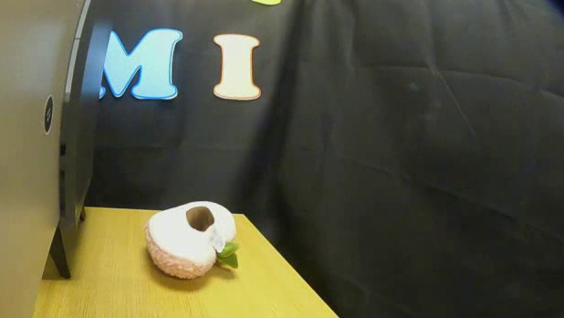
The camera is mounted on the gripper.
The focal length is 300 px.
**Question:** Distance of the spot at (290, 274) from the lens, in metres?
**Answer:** About 0.559 metres.

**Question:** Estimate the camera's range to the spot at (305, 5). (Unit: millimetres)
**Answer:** The depth is 1111 millimetres.

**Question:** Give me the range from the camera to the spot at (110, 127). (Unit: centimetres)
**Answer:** The spot at (110, 127) sits about 73.3 centimetres away.

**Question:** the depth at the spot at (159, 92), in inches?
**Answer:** 32.0 inches, roughly.

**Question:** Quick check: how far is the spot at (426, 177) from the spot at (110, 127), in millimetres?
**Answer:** Roughly 889 millimetres in a straight line.

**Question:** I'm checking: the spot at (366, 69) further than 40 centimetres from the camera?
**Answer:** Yes

